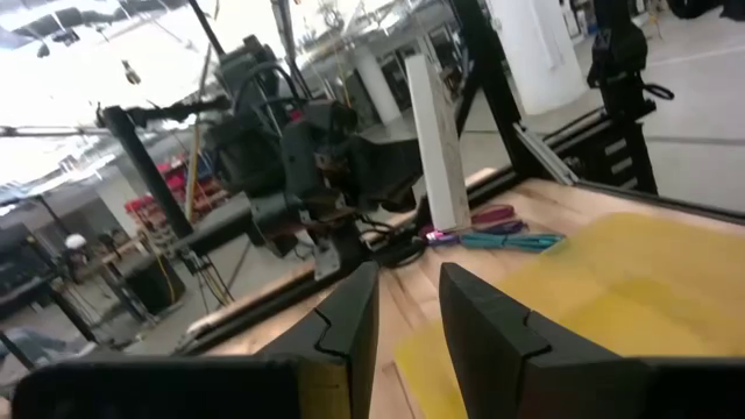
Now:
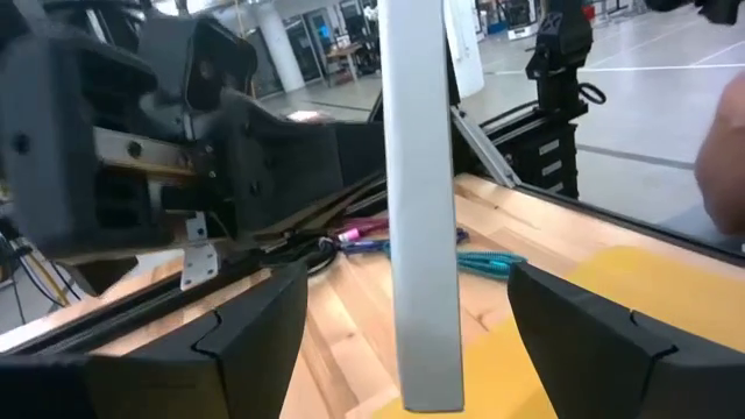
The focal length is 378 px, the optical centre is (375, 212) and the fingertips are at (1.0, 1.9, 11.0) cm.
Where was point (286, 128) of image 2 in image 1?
[381, 146]
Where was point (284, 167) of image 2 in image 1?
[379, 165]
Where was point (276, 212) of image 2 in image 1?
[378, 185]
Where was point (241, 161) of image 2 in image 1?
[359, 164]
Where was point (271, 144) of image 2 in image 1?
[372, 155]
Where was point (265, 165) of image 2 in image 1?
[370, 166]
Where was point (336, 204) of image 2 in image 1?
[406, 183]
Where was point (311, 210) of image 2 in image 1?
[394, 186]
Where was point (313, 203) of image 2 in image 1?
[395, 181]
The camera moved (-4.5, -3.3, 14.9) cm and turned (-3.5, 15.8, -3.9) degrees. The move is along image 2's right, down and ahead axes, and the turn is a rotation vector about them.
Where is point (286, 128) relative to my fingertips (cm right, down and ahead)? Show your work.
Match in image 1: (381, 146)
Lens distortion: small, but the parallax is too slight for a reliable depth
Depth ≈ 15.6 cm
Right of the camera = (x - centre x) × depth / focal length = (286 - 375) × 15.6 / 378 = -3.7 cm
Down from the camera = (y - centre y) × depth / focal length = (128 - 212) × 15.6 / 378 = -3.5 cm
From the fingertips = (right, down, depth) - fingertips = (-3.7, -3.5, 15.6) - (1.0, 1.9, 11.0) = (-4.7, -5.4, 4.6) cm
Is that point where the fingertips would close? no
